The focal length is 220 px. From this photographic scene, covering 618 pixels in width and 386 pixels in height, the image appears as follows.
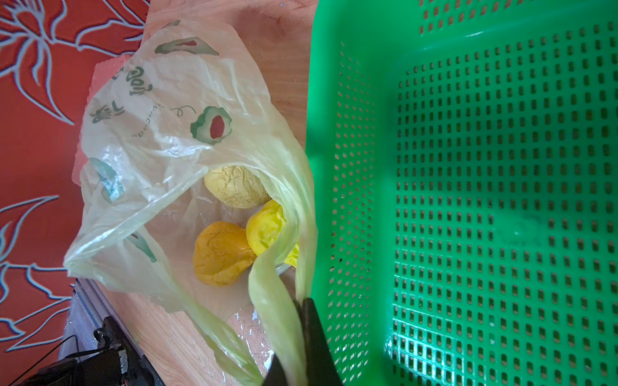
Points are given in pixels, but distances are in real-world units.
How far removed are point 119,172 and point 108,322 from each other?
0.49 meters

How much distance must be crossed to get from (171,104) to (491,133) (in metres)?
0.24

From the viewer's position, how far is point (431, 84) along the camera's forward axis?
0.20 m

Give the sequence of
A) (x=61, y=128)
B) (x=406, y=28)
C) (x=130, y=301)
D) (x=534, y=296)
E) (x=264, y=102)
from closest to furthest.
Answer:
1. (x=264, y=102)
2. (x=534, y=296)
3. (x=406, y=28)
4. (x=130, y=301)
5. (x=61, y=128)

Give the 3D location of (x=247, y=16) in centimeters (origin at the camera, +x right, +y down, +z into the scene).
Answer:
(-8.5, -25.1, 33.8)

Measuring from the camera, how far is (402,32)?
0.19 metres

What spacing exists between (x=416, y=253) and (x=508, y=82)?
14.7 cm

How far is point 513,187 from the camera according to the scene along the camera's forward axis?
166mm

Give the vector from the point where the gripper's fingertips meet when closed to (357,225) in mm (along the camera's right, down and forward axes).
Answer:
(46, -21, 86)

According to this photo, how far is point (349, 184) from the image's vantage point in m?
0.17

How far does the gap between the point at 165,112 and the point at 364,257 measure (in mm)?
181

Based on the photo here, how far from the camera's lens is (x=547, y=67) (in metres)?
0.16

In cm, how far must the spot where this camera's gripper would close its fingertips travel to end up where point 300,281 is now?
1.2

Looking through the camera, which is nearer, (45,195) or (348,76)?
(348,76)

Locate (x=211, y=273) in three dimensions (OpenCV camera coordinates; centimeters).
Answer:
(-9.9, 8.7, 23.6)

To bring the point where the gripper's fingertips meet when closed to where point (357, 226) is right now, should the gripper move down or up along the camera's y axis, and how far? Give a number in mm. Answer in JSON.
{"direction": "up", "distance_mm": 21}

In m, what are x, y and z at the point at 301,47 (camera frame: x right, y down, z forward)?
(-0.001, -0.170, 0.280)

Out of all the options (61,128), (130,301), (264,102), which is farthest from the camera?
(61,128)

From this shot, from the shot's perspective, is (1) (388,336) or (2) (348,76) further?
(1) (388,336)

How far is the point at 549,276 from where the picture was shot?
0.15 meters

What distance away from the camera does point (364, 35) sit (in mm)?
181

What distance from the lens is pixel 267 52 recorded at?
309 millimetres

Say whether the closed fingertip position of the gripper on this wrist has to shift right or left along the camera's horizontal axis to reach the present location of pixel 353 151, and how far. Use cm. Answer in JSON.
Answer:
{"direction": "right", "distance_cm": 4.1}

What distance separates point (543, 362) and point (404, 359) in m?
0.09

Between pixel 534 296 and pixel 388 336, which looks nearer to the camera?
pixel 534 296

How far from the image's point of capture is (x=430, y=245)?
0.19 metres

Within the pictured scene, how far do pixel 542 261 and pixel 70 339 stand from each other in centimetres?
91.7
